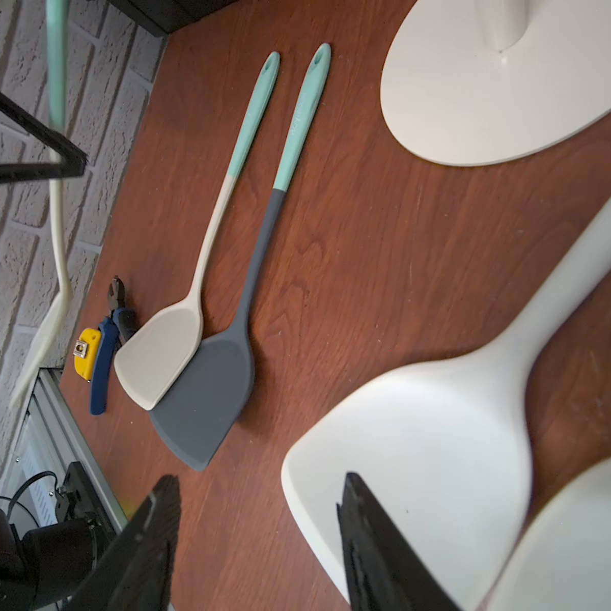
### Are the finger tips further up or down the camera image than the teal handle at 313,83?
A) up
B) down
B) down

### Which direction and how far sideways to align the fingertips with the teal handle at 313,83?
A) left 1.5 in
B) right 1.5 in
B) right 1.5 in

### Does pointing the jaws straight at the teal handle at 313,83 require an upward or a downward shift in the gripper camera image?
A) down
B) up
B) up

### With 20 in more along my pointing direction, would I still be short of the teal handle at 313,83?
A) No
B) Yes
A) No

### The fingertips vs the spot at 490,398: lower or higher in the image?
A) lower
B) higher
A) lower

